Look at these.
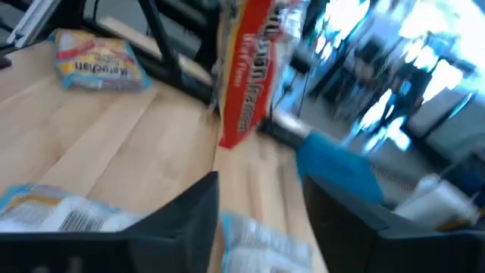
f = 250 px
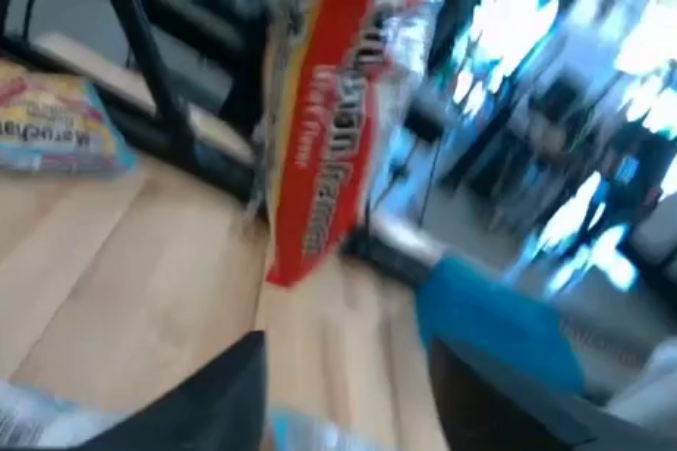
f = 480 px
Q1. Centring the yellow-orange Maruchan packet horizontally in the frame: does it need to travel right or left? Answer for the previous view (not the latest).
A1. right

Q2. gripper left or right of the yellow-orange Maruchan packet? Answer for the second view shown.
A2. right

